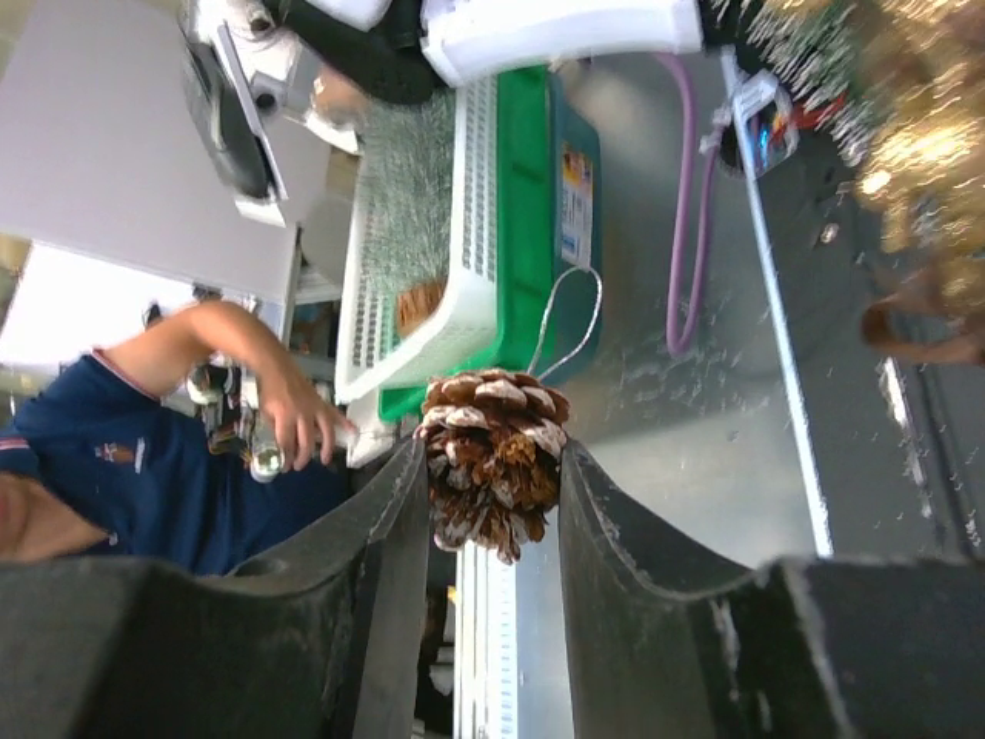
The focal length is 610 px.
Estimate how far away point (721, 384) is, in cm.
46.4
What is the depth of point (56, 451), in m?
0.81
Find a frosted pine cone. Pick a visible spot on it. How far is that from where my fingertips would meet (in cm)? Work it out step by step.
Where the fingertips would meet: at (491, 454), depth ≈ 14.9 cm
Frosted pine cone: at (494, 434), depth ≈ 13.3 cm
Forward = object depth - fingertip depth = 13.3 - 14.9 = -1.6 cm
Right of the fingertips ≈ 0.1 cm
Down from the fingertips ≈ -0.6 cm
Straight-line distance = sqrt(forward^2 + right^2 + down^2) = sqrt((-1.6)^2 + 0.1^2 + (-0.6)^2) = 1.7 cm
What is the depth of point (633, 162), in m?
0.61
